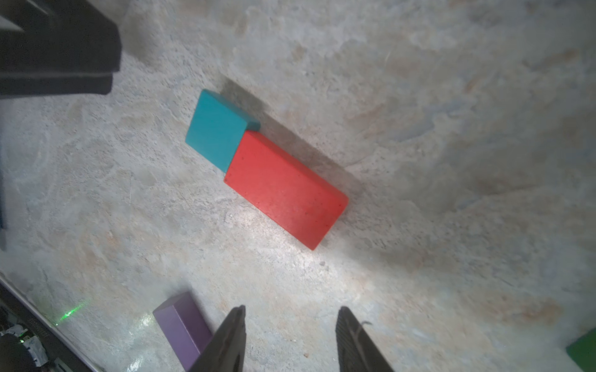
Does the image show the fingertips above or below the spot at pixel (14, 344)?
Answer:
above
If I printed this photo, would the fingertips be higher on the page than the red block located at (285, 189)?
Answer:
no
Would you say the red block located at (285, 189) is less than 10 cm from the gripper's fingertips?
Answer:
yes
